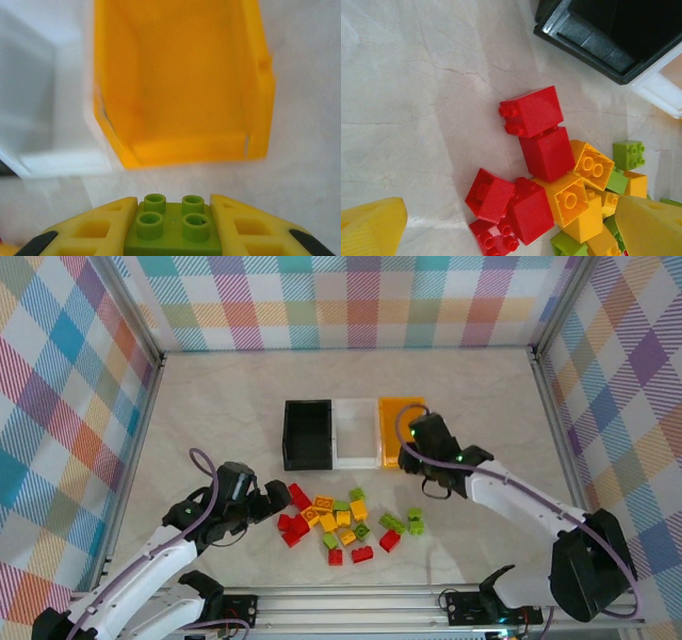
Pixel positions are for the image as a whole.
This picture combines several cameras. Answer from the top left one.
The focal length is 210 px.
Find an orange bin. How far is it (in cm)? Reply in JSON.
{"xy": [181, 150], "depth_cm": 17.0}
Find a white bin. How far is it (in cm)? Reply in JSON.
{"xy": [50, 112], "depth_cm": 25.5}
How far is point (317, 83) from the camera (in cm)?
18.8
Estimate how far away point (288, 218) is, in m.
0.178
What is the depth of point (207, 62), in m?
0.214
